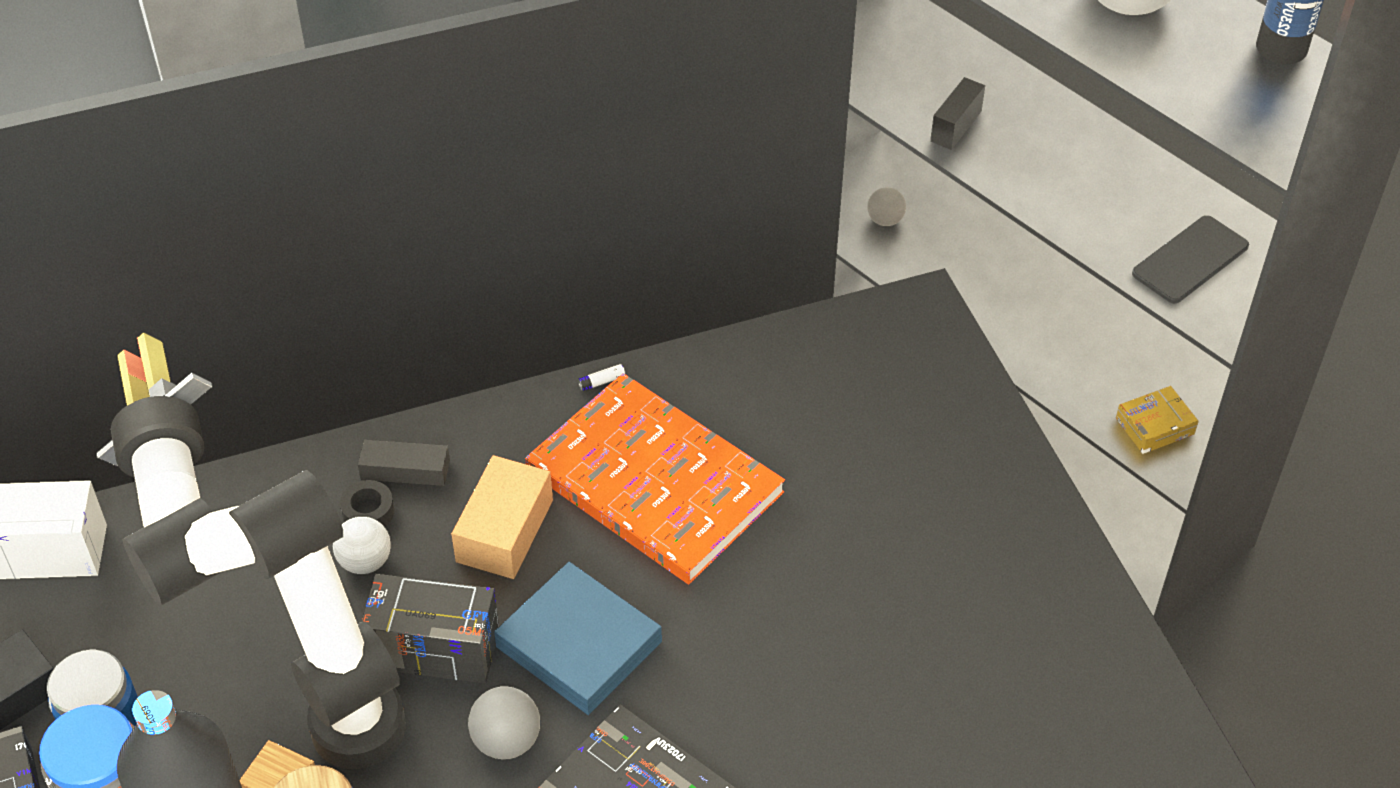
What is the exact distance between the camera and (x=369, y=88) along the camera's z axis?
222.8 centimetres

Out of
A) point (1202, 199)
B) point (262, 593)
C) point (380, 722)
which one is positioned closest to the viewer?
point (380, 722)

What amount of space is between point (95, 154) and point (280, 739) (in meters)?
0.69

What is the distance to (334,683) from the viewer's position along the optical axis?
1797 millimetres

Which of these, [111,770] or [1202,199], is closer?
[111,770]

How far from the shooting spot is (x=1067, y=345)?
9.275 ft

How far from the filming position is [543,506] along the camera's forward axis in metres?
2.06

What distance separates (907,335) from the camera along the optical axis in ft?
7.33

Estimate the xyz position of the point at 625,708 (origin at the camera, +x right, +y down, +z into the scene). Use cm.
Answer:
(-7.0, 29.7, 191.2)

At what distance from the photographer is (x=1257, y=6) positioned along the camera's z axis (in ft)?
7.88

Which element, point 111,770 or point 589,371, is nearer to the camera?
point 111,770

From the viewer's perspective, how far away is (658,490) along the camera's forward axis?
81.43 inches

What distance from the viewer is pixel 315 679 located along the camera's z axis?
1.79 meters

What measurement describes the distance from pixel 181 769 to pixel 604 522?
588 mm

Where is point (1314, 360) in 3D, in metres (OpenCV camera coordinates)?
(0.798, -0.044, 2.629)

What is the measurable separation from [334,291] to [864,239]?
86.3 centimetres

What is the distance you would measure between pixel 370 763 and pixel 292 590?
221mm
